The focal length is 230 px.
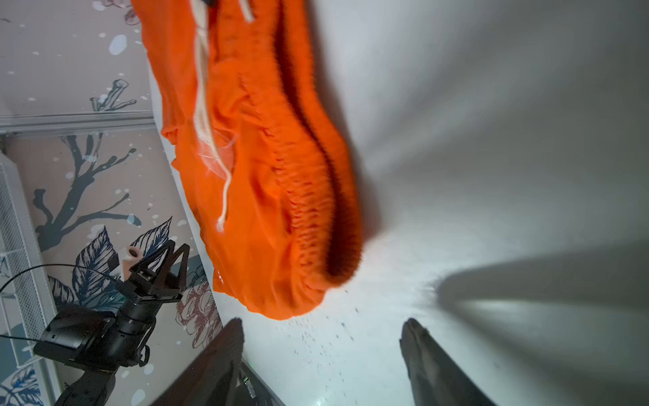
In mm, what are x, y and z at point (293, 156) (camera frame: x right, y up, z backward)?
(-15, 21, -118)

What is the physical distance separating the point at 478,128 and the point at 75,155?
0.98 meters

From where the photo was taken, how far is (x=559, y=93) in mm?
56

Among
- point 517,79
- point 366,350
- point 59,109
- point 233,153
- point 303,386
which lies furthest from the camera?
point 59,109

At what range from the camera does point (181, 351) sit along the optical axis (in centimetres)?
68.7

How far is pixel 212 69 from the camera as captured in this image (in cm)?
16.3

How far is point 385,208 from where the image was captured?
0.350ft

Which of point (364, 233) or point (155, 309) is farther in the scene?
point (155, 309)

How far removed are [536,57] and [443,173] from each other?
3.6 centimetres

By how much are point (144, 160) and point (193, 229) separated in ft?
0.97

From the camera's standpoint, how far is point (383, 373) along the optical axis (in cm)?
14.0

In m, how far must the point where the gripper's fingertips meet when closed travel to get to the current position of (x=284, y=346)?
0.22

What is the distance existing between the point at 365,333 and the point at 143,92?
34.09 inches

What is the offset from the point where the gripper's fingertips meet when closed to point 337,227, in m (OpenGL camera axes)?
(0.008, 0.037, -0.026)

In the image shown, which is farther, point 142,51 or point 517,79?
point 142,51

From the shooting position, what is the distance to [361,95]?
9.8 cm

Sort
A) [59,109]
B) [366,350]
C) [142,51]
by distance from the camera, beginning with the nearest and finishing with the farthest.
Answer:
[366,350] < [142,51] < [59,109]

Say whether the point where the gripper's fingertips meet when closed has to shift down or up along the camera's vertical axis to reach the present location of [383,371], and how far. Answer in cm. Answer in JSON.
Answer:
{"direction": "down", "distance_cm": 4.8}

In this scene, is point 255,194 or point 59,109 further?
point 59,109

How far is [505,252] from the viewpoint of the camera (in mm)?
74

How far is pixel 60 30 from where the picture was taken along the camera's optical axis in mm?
465

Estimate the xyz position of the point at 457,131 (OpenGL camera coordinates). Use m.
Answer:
(0.044, 0.021, -0.075)

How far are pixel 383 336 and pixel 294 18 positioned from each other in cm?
16.1

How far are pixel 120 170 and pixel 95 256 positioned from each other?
0.815 feet

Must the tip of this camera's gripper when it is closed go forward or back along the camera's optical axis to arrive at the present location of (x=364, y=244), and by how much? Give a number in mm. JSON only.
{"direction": "forward", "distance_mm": 29}

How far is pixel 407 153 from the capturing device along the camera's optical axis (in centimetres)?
9.0

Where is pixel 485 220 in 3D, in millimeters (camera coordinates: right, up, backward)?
(54, -6, -76)
